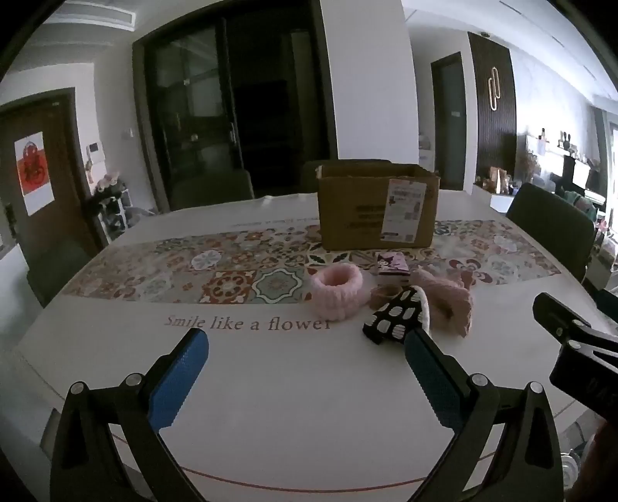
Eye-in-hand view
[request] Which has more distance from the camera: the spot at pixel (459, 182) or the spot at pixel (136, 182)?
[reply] The spot at pixel (459, 182)
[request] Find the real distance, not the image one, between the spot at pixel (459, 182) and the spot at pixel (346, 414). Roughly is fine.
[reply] 3390 mm
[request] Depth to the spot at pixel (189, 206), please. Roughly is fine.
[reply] 913 mm
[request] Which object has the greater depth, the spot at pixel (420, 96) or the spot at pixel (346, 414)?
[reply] The spot at pixel (420, 96)
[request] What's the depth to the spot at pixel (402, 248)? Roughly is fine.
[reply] 460 mm
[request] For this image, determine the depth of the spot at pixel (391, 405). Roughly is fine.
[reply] 206 mm
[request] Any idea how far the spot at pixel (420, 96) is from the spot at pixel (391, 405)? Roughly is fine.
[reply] 4220 mm
